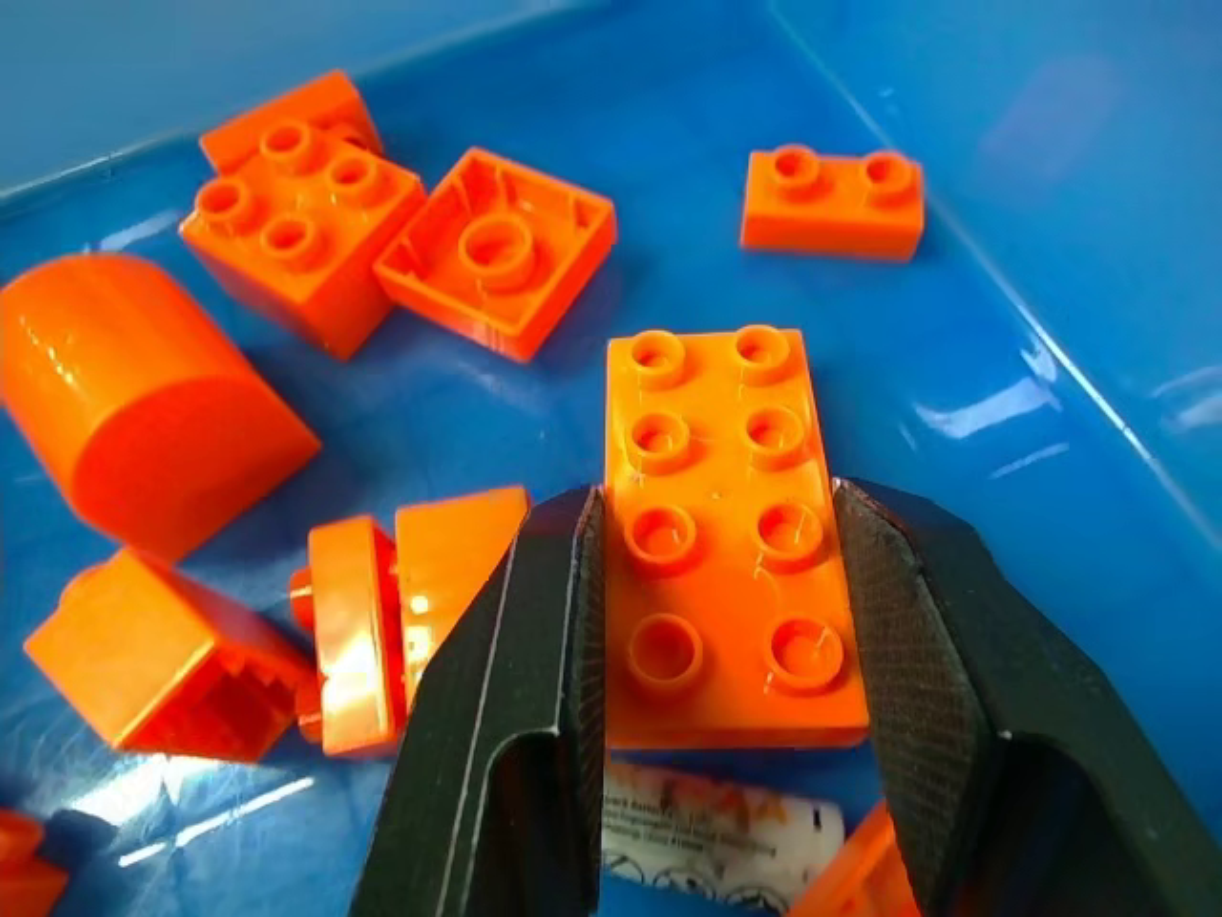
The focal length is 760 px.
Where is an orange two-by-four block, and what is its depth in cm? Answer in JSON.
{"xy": [730, 516], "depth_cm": 9.8}
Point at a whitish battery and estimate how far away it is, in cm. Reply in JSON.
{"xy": [718, 830], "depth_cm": 9.8}
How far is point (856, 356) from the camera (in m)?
0.131
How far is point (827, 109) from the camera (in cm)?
15.6
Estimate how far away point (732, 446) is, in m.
0.103
